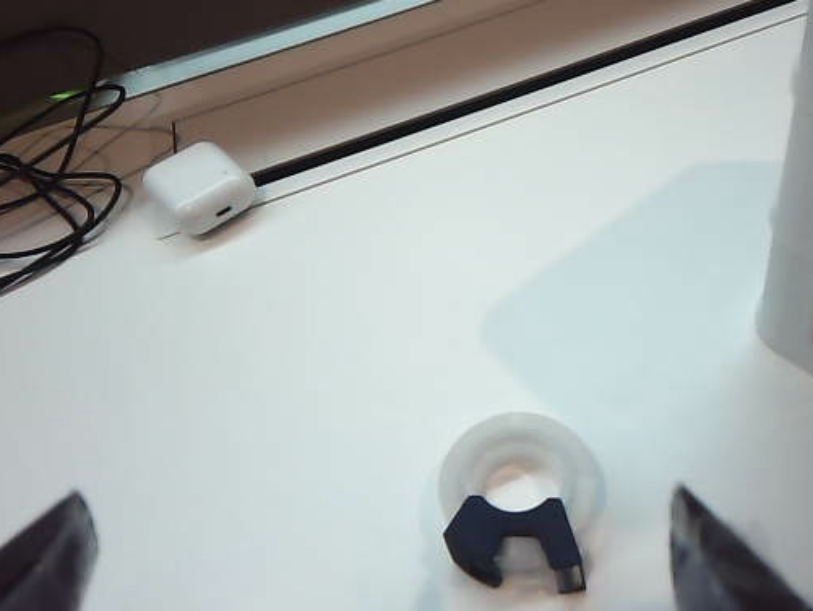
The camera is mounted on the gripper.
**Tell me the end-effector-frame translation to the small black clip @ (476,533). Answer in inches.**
0.6 to the right, then 4.0 down, then 3.0 forward

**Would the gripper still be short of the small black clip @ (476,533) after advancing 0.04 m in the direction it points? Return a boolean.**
true

